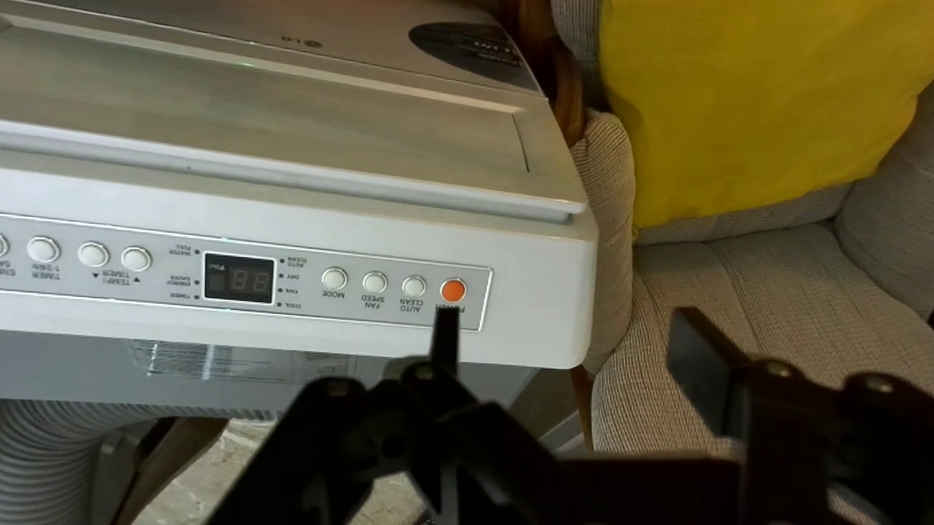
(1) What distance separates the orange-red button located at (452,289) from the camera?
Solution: 36.1 centimetres
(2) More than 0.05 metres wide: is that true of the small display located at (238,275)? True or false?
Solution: False
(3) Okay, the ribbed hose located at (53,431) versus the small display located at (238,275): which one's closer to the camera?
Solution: The small display
